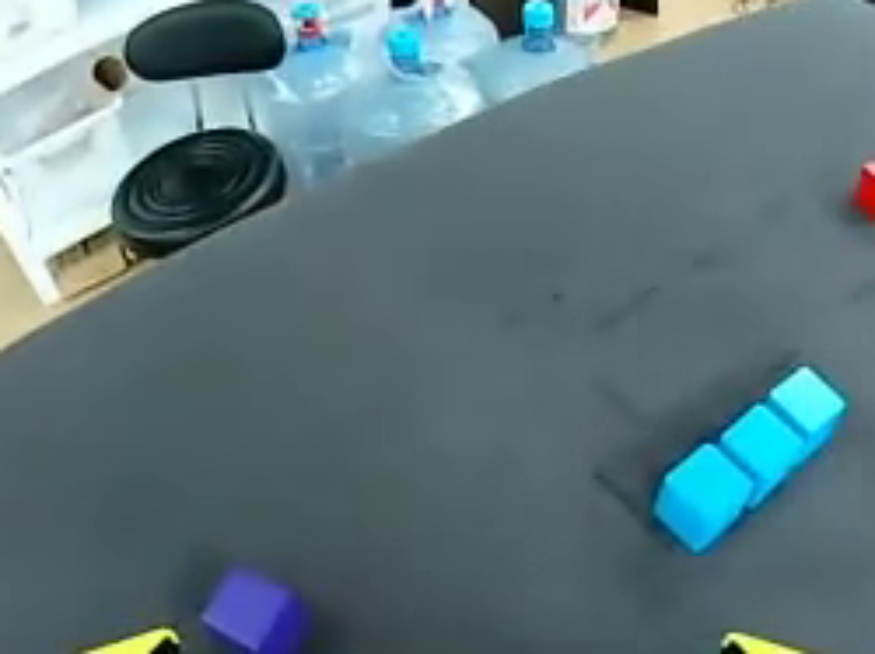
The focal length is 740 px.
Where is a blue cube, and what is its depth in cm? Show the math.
Location: (705, 498)
Edges: (667, 530), (734, 463)
Size in the image = √((734 − 667)² + (530 − 463)²) = 95 px
Actual size ≈ 4.1 cm
Distance = focal length × actual size / size in the image = 740 × 4.1 / 95 = 31.9 cm
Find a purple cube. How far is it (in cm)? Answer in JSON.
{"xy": [253, 613], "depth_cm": 27.8}
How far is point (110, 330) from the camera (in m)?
0.421
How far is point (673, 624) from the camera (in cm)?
29.1
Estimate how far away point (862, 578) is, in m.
0.292
